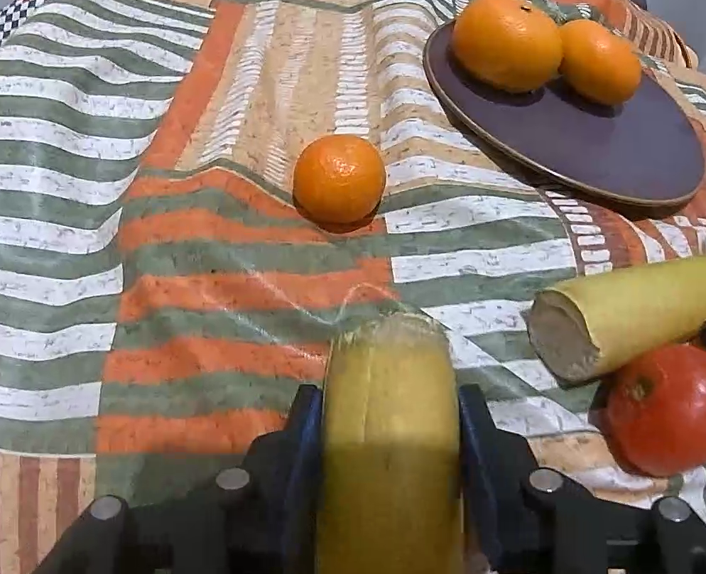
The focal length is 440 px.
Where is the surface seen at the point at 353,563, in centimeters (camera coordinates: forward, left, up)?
(8.1, 0.1, -6.0)

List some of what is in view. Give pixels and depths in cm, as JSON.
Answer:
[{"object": "plate", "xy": [604, 148], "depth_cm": 21.6}, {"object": "striped cloth", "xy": [36, 269], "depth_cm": 15.1}, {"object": "yellow gourd", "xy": [388, 511], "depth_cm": 8.5}]

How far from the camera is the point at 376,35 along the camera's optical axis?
24.7 cm

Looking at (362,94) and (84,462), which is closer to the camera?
(84,462)

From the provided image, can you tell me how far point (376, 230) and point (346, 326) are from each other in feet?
0.183

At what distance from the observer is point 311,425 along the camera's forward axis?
9.8 centimetres

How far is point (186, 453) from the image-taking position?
0.370 ft

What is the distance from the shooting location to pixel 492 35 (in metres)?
0.201

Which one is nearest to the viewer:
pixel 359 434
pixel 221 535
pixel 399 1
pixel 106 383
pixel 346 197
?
pixel 221 535

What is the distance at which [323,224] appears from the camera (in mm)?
174

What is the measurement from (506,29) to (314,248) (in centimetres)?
16.6

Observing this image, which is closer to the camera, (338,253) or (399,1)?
(338,253)

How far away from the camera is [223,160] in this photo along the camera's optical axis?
165mm

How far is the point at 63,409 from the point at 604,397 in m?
0.193

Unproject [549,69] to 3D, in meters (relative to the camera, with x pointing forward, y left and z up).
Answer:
(0.208, -0.109, 0.125)

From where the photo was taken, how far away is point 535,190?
0.621 ft

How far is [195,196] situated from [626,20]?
1.626ft

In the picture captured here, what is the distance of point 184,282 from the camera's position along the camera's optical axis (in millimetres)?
137
